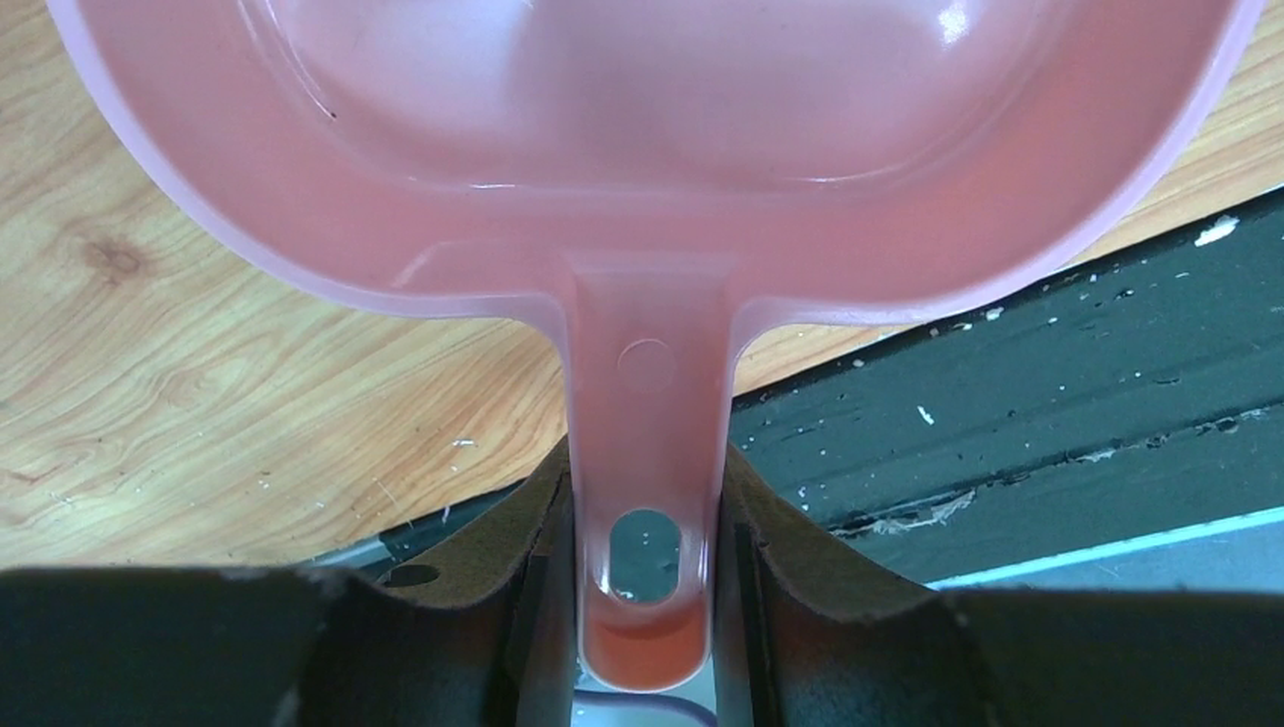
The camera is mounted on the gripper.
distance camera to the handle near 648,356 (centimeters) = 10.6
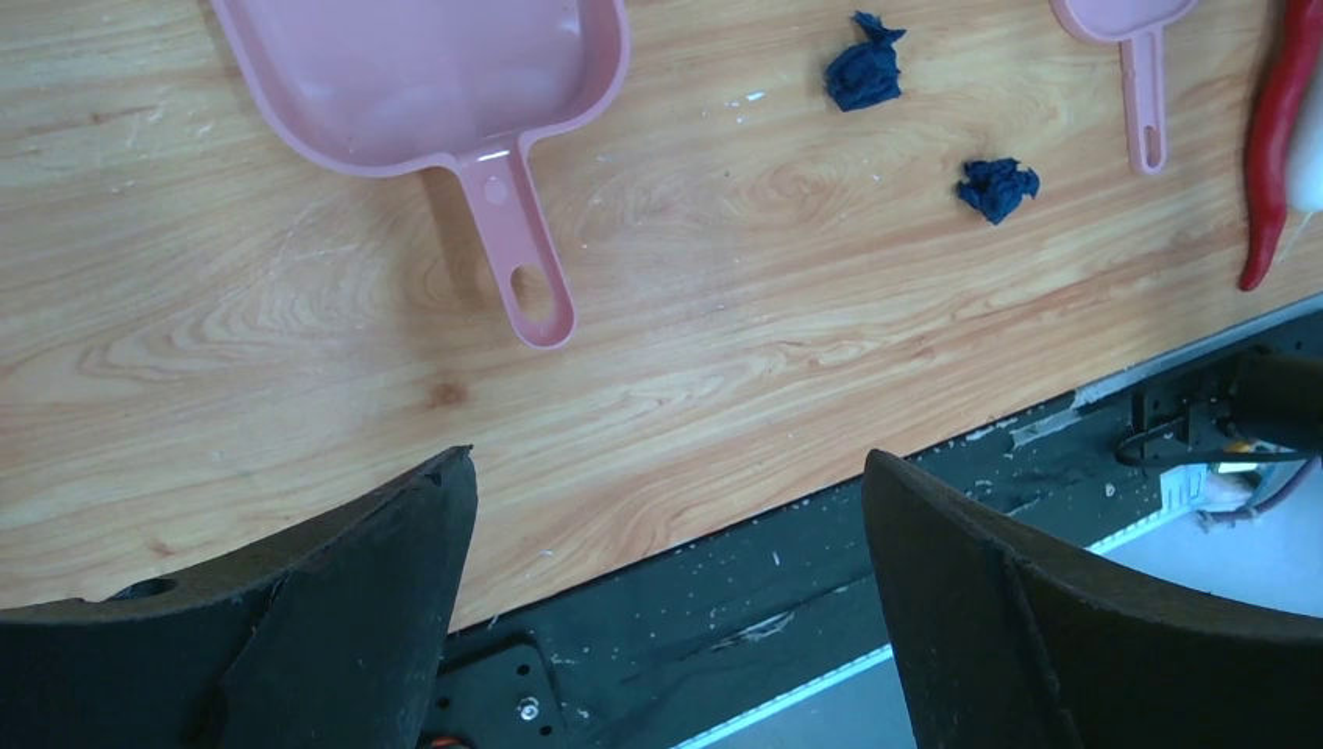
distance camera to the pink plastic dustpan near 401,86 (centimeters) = 26.8
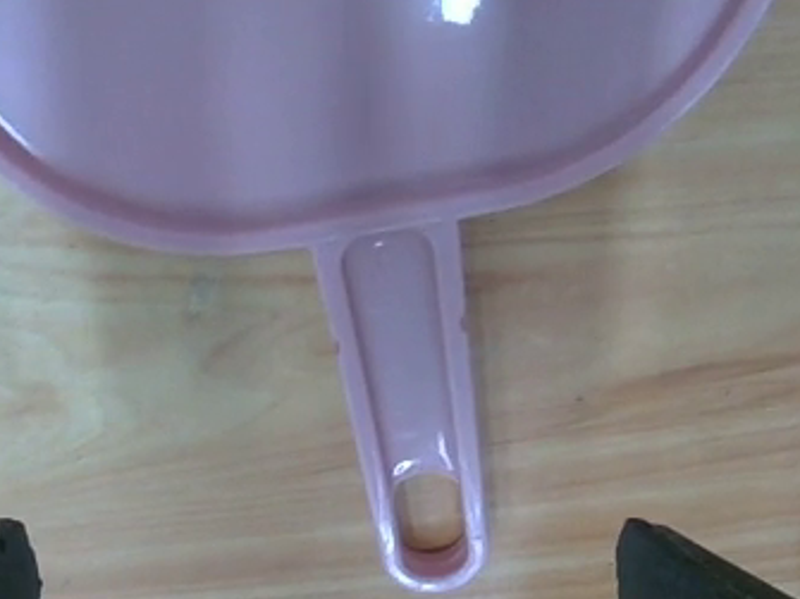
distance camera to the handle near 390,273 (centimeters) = 16.6
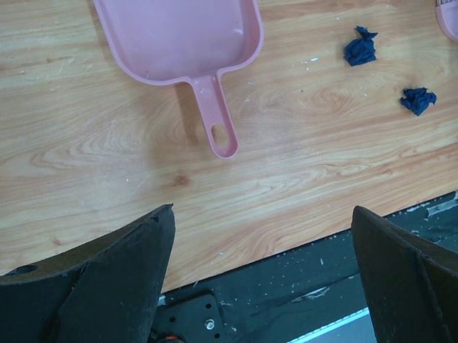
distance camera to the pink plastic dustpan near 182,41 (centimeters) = 30.3
